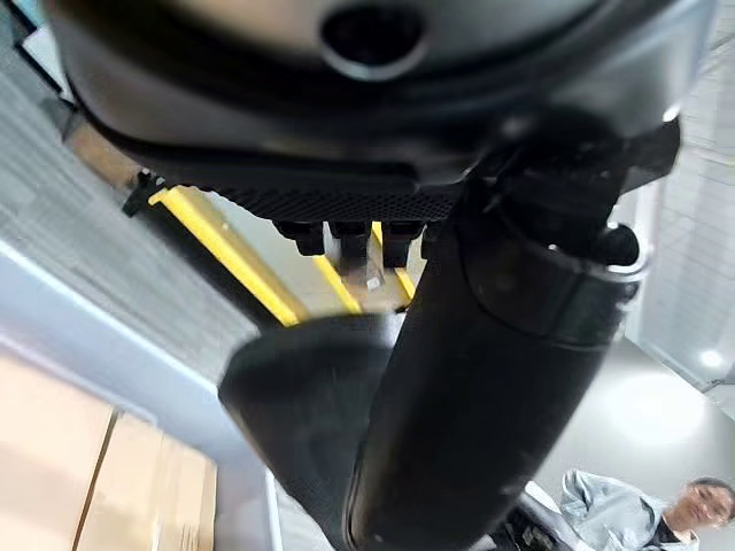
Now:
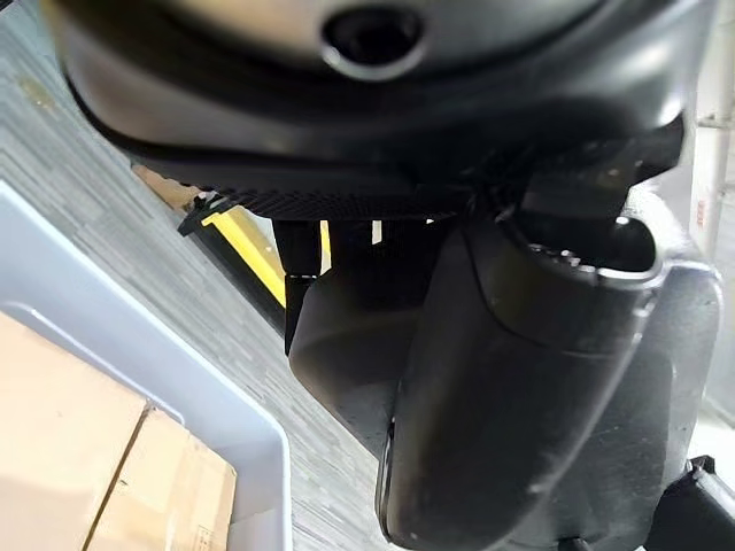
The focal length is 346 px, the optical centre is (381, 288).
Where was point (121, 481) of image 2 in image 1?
[98, 491]
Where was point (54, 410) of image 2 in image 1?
[16, 427]
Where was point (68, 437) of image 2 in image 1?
[35, 454]
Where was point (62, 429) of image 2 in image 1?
[28, 446]
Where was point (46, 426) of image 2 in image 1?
[10, 445]
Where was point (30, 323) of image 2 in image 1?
out of view
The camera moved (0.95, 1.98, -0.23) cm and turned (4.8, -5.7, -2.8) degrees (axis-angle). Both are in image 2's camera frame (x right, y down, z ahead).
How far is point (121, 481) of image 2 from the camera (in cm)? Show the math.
Same point in image 1: (98, 491)
Lens distortion: small
With the camera's turn undone = (98, 491) rotated by (-4.8, 5.7, 2.8) degrees = (129, 501)
Parallax in y = 501 - 481 = 20 px
Pixels from centre = 501 - 288 = 213 px
Depth = (focal length * move down - pixels from centre * move ahead) / parallax = (346 * 1.98 - 213 * (-0.23)) / 20 = (685.08 - (-48.99)) / 20 = 734.07 / 20 = 36.7 cm
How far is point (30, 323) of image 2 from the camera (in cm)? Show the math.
Same point in image 1: out of view, so can't triangulate
Depth by eye ~ 37.6 cm
